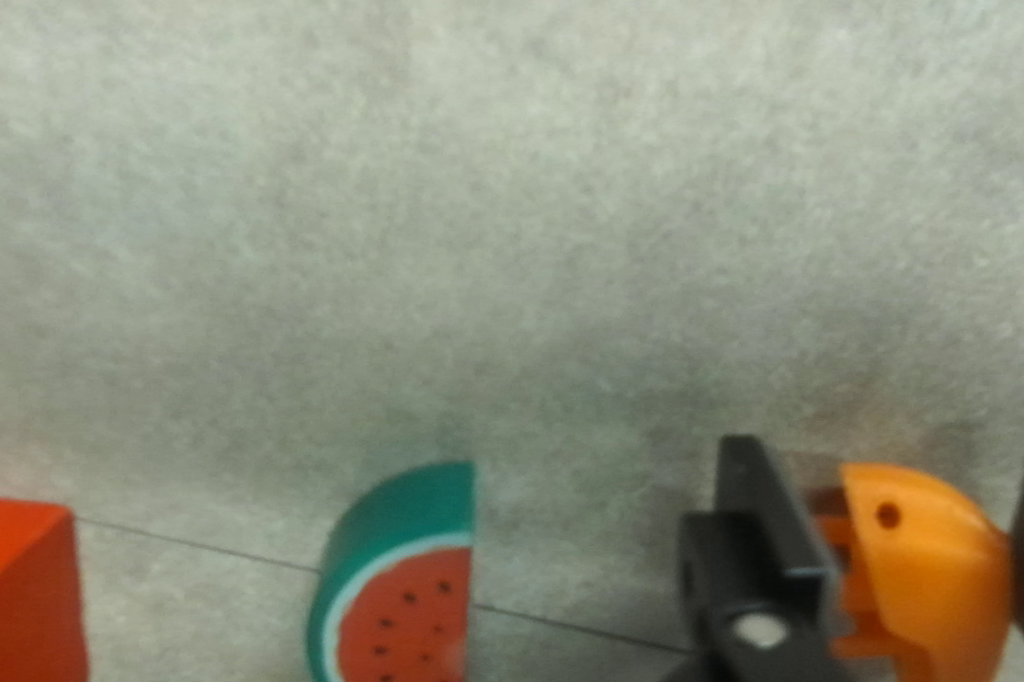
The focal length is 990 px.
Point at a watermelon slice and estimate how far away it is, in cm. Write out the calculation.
Location: (395, 576)
Opposite edges: (313, 605), (466, 612)
Span in pixels = sqrt((466 - 313)**2 + (612 - 605)**2) = 153 px
True span ~ 2.4 cm
Distance from the camera = focal length * true span / span in pixels = 990 * 2.4 / 153 = 15.5 cm
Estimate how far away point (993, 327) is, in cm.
15.7
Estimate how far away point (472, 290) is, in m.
0.148
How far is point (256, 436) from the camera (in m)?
0.159
